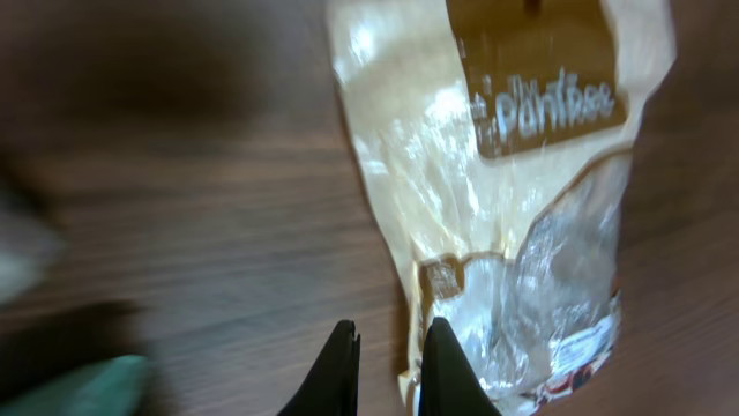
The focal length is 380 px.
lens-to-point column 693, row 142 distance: 22.5 cm
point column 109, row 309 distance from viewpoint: 13.4 cm
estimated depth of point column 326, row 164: 14.5 cm
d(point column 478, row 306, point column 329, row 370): 11.8 cm
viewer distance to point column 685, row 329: 30.7 cm
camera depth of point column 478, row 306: 17.0 cm
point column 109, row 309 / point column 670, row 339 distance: 38.6 cm
